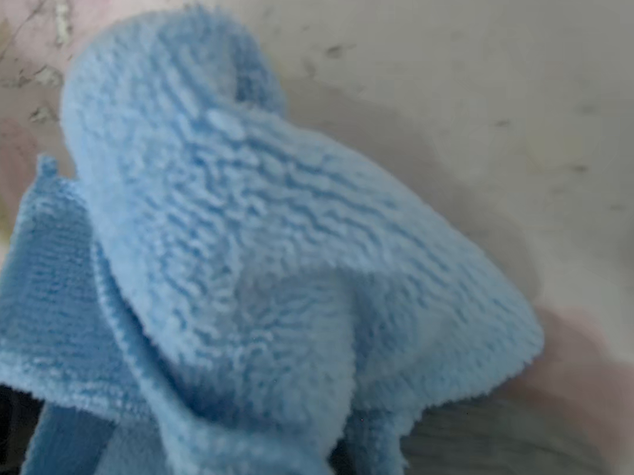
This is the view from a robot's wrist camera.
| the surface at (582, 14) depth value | 3.1 inches |
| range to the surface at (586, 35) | 3.2 inches |
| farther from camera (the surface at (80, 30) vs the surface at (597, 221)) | The surface at (80, 30) |
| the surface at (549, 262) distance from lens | 4.1 inches |
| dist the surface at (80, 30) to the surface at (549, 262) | 6.4 inches |
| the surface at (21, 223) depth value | 3.3 inches |
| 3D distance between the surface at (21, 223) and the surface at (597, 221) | 5.1 inches |
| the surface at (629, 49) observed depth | 3.1 inches |
